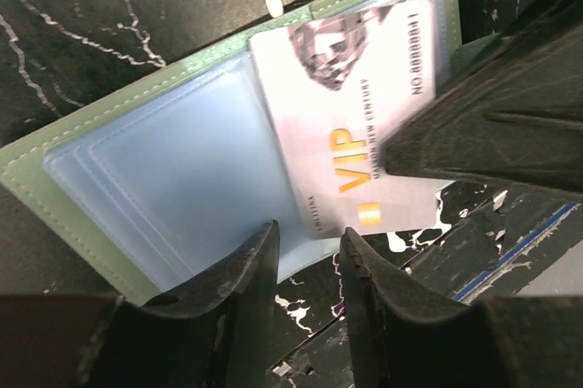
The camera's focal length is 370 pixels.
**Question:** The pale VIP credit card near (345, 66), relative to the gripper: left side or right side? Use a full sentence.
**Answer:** The pale VIP credit card near (345, 66) is positioned to the gripper's right.

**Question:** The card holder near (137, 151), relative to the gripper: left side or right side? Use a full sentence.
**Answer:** The card holder near (137, 151) is positioned to the gripper's left.

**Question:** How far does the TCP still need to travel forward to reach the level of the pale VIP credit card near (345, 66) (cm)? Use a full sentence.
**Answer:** In the gripper's forward direction, the gap from the tips to the pale VIP credit card near (345, 66) measures 2.1 centimetres.

